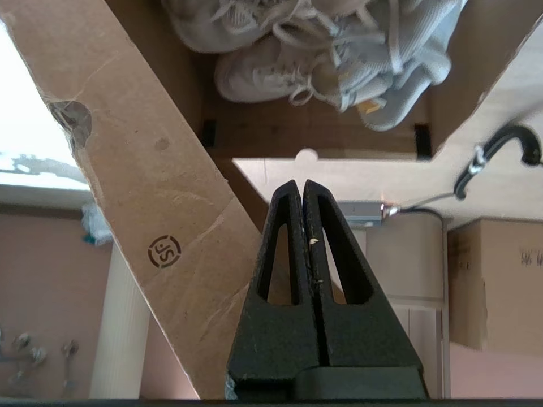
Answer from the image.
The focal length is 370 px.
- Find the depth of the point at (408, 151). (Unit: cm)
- That's 42.9 cm.
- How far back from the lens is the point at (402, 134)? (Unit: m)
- About 0.432 m from the camera.
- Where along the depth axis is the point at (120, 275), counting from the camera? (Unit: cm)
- 115.3 cm.
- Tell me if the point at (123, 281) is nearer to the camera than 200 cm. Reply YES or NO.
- YES
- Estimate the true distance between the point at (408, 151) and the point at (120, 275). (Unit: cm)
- It's about 101.0 cm.
